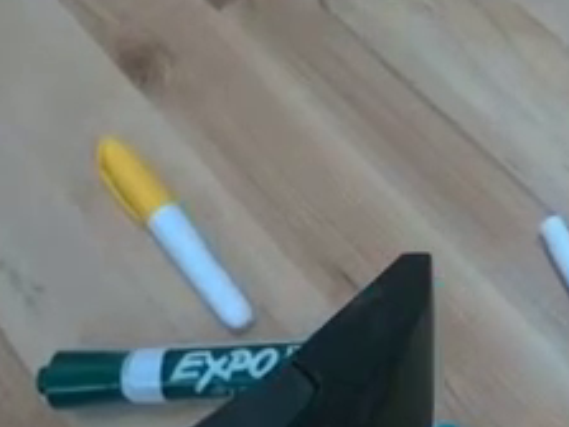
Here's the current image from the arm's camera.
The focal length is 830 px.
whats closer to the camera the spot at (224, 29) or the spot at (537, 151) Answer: the spot at (537, 151)
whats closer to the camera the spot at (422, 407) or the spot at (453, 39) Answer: the spot at (422, 407)
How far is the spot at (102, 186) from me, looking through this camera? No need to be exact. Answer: 0.32 metres
